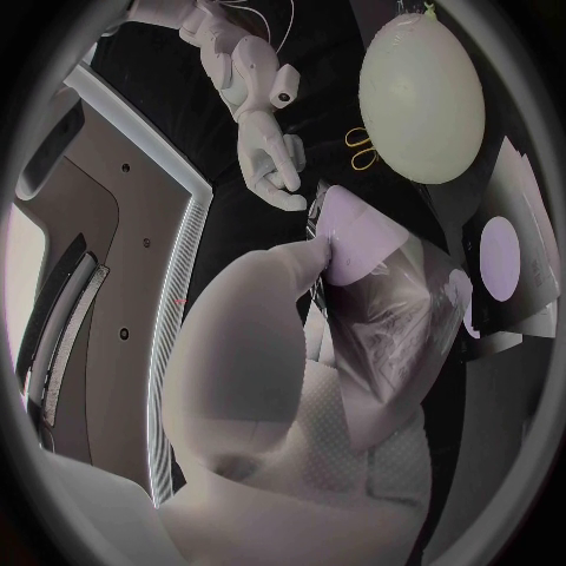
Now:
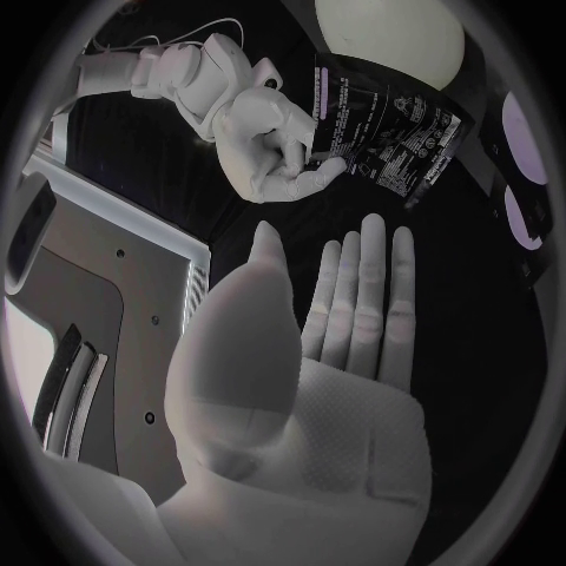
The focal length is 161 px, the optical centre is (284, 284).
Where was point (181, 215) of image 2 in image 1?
[193, 148]
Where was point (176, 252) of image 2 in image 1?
[179, 183]
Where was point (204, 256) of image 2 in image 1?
[206, 196]
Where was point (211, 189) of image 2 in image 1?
[229, 135]
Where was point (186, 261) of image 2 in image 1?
[188, 194]
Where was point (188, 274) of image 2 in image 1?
[186, 207]
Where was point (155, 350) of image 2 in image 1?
[140, 271]
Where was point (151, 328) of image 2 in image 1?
[141, 249]
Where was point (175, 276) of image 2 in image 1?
[173, 205]
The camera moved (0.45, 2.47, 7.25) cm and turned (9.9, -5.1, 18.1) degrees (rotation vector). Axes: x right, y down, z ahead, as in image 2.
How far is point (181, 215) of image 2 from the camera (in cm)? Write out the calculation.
Match in image 1: (193, 148)
Lens distortion: too large to triangulate
Depth ~ 125.4 cm
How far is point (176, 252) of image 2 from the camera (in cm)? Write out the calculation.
Match in image 1: (179, 183)
Lens distortion: too large to triangulate
Depth ~ 125.9 cm
